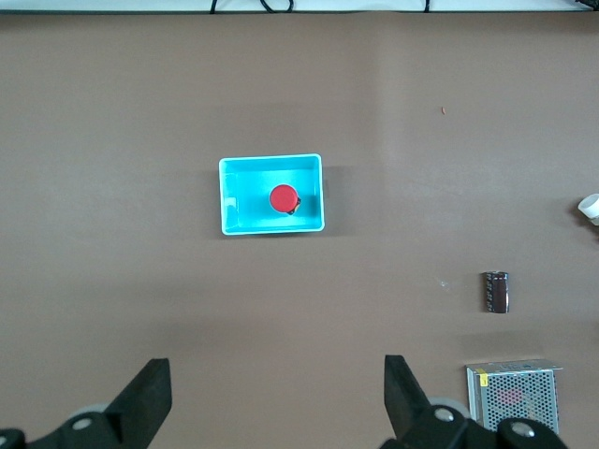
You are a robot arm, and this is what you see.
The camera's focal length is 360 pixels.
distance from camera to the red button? ~19.7 inches
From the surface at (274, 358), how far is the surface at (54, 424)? ~14.7 inches
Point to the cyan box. (243, 196)
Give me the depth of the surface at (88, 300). ~23.0 inches
